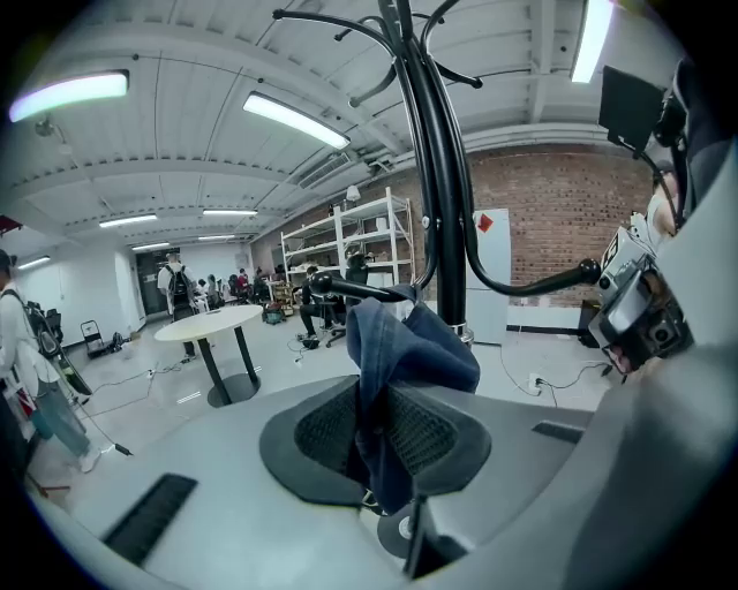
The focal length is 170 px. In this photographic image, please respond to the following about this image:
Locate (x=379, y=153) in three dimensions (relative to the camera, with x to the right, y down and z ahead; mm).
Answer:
(167, -2106, 2246)

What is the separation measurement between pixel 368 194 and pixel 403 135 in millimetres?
1178

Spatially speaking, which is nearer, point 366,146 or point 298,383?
point 298,383

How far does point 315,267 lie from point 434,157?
247.7 cm

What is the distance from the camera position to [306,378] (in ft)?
5.202

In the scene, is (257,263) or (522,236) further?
(257,263)

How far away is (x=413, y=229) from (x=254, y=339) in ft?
10.591

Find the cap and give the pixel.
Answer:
(404, 352)

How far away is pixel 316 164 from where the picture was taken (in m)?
2.536

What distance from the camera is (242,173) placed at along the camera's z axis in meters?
2.141

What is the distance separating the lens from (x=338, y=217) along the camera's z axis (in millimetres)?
2643

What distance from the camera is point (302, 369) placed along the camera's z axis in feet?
5.742

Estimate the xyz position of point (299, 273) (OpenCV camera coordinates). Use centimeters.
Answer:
(-178.3, -47.0, 427.5)

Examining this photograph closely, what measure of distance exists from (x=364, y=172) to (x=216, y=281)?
4759 mm

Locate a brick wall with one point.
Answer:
(554, 225)

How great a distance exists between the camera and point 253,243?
5186 millimetres

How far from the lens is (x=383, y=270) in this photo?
2.831 meters

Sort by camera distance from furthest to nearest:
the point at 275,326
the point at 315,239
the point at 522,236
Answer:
the point at 315,239
the point at 275,326
the point at 522,236

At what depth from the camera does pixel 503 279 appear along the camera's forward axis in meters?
1.574
